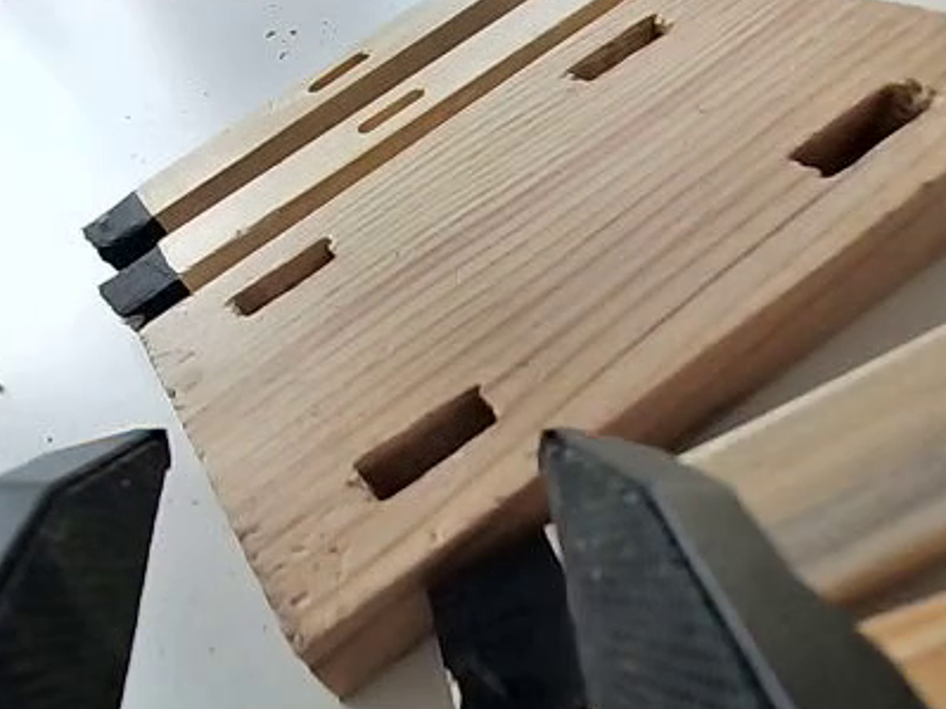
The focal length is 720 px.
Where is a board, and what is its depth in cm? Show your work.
Position in the image: (598, 238)
Edges: (218, 492), (879, 2)
Span in the image = √((879 − 218)² + (492 − 2)²) = 823 px
Actual span ≈ 23.0 cm
Depth = focal length × actual span ÷ span in the image = 720 × 23.0 ÷ 823 = 20.1 cm
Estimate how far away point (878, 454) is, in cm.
13.6
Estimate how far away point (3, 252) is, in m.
0.36
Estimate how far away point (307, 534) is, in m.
0.17
